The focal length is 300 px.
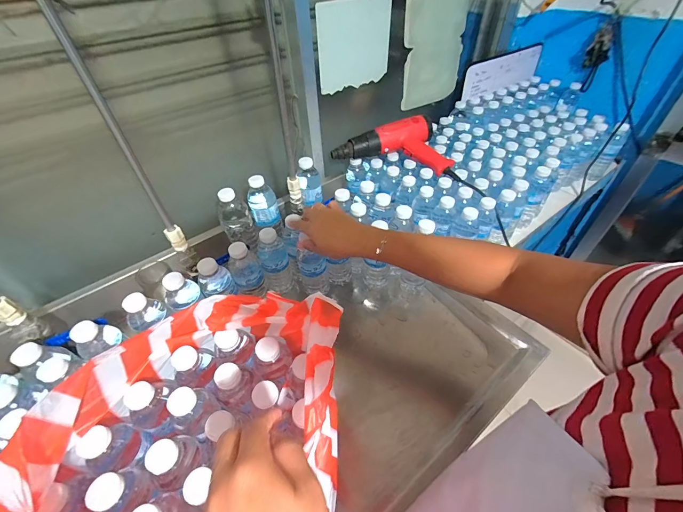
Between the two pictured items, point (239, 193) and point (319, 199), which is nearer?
point (319, 199)

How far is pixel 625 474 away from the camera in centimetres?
19.3

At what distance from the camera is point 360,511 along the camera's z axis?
16.88 inches

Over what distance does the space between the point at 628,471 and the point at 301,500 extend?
0.21m

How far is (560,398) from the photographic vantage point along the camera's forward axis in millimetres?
475

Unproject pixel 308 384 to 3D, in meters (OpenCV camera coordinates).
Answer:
(-0.034, 0.132, 0.312)

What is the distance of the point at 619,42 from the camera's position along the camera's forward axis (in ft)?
2.92

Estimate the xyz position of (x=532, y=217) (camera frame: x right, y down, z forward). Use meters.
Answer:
(0.515, -0.104, 0.818)

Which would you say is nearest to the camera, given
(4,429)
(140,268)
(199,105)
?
(4,429)

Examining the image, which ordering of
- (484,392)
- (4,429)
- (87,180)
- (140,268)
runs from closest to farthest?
(4,429) → (484,392) → (140,268) → (87,180)

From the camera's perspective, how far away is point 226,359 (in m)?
0.51

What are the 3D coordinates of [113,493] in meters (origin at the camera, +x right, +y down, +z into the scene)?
(-0.239, 0.249, 0.319)

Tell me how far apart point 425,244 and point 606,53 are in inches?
40.37

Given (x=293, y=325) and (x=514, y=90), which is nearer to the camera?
(x=293, y=325)

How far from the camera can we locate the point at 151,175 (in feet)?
2.50

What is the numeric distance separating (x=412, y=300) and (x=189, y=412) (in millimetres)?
448

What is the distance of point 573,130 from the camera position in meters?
0.88

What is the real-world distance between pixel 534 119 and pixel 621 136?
236 mm

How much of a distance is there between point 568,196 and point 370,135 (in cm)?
66.5

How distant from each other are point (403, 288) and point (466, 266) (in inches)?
10.20

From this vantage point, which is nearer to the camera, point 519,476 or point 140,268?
point 519,476

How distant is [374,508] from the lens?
42.9 cm

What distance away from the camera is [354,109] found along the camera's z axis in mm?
1001
